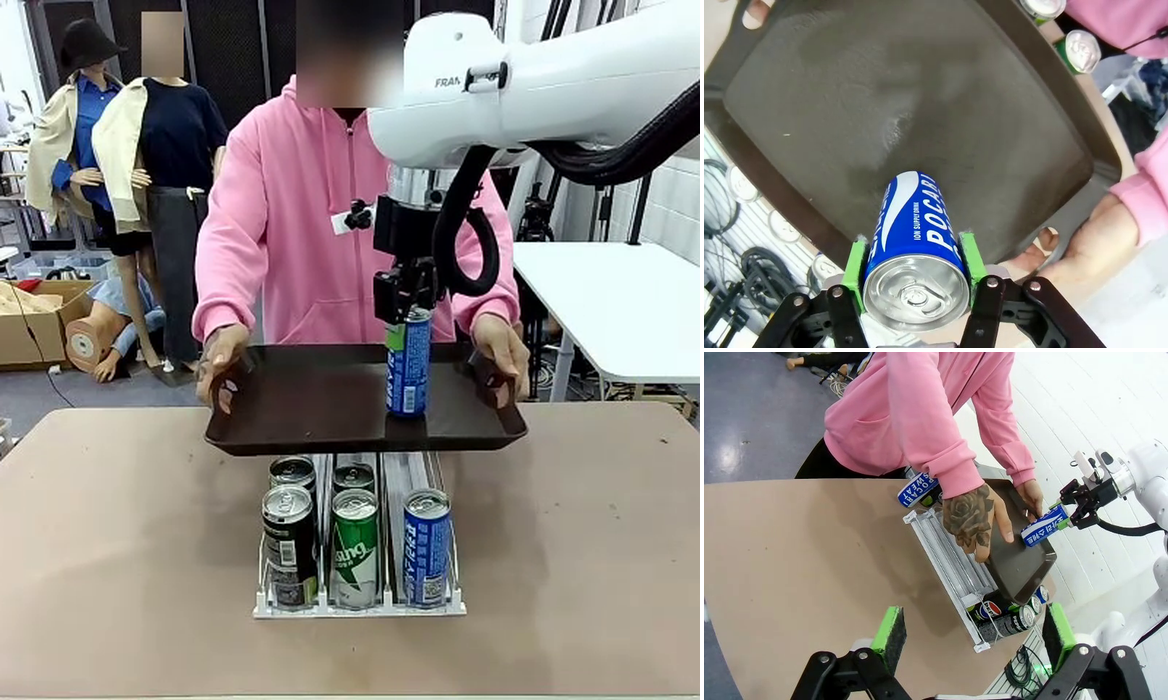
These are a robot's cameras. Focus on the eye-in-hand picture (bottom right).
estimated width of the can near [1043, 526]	5.1 centimeters
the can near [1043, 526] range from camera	61.5 centimeters
